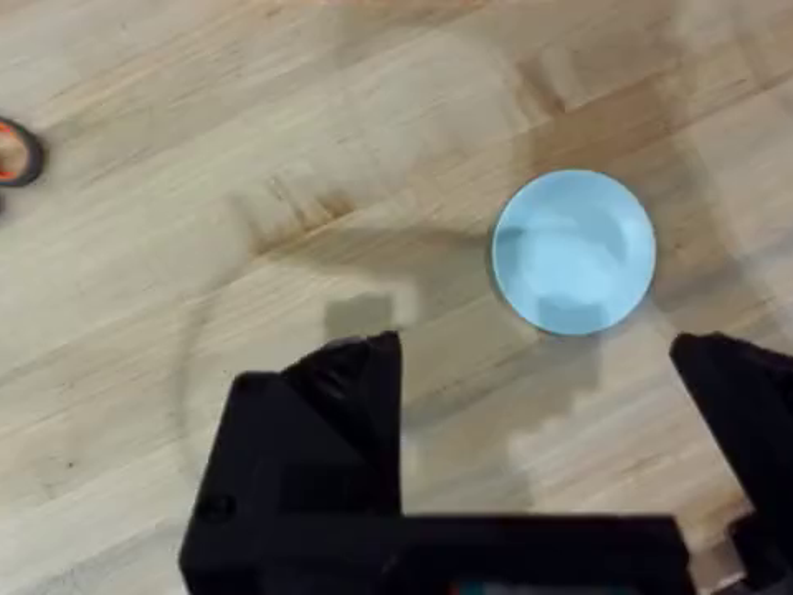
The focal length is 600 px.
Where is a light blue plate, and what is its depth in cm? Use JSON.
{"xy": [575, 253], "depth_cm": 42.2}
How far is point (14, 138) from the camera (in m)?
0.404
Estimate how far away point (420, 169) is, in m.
0.420
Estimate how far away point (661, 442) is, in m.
0.434
